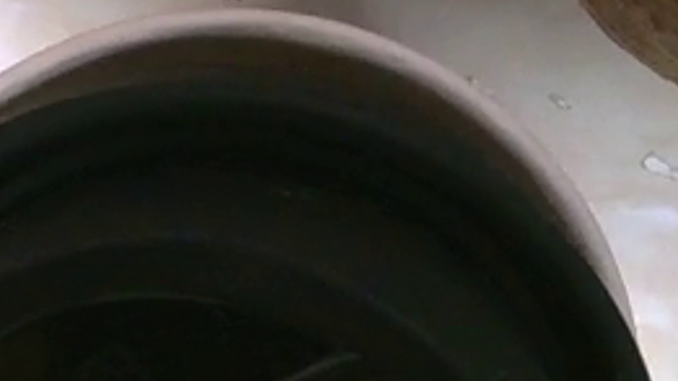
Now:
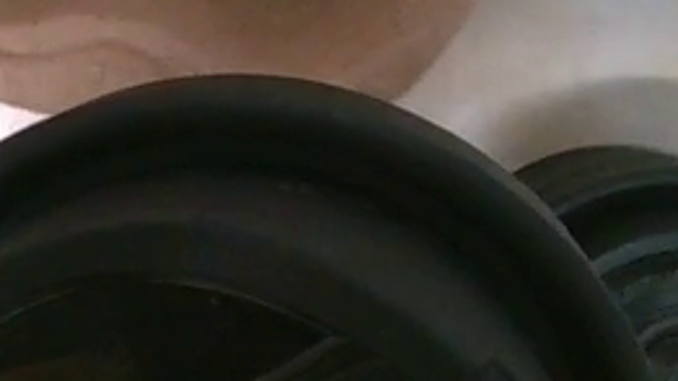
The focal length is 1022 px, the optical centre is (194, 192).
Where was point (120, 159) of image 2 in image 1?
moved
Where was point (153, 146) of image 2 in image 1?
moved
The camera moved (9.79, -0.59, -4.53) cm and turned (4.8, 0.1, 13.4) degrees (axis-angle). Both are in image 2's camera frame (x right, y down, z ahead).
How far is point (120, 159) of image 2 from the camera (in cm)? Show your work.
Same point in image 1: it moved, so can't triangulate
Estimated depth ≈ 9.3 cm
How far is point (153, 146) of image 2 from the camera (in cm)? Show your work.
Same point in image 1: it moved, so can't triangulate
Estimated depth ≈ 9.2 cm
